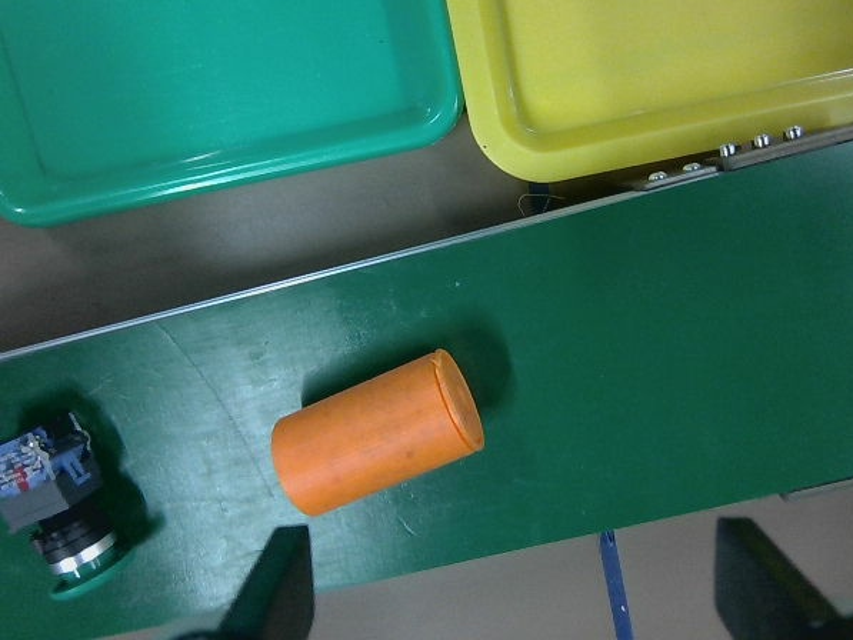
required lateral move for the plain orange cylinder at (x=407, y=422) - left
the plain orange cylinder at (x=407, y=422) camera distance - 27cm
